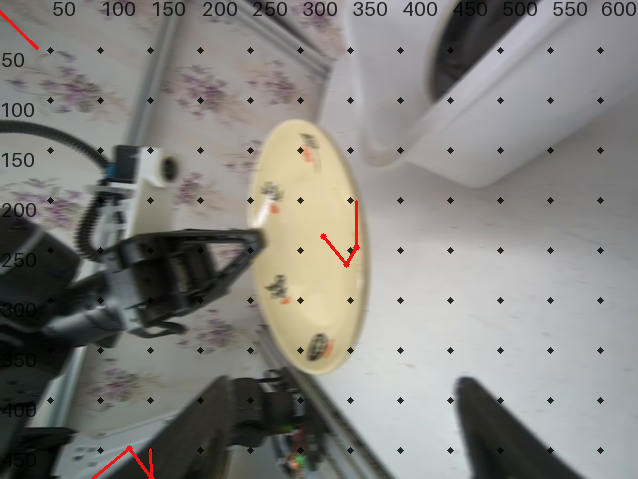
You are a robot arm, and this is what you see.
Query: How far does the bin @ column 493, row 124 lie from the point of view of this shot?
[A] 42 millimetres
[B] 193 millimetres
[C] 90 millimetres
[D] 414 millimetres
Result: B
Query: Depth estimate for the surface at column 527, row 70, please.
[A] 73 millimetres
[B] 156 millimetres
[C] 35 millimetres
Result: B
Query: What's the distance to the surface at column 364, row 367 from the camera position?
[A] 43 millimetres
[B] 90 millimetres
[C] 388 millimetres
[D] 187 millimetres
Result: C
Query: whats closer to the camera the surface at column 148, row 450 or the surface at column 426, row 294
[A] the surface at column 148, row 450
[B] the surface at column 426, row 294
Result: A
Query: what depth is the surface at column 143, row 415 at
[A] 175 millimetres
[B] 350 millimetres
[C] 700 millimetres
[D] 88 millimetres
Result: C
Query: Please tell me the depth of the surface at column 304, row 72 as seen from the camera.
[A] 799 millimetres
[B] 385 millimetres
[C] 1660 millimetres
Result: A
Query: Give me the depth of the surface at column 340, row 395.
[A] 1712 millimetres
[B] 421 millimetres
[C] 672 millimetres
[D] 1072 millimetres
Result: B
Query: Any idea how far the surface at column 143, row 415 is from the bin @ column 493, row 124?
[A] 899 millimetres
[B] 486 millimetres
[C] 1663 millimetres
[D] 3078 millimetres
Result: A
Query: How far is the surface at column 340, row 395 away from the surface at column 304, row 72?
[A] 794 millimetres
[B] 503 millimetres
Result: A
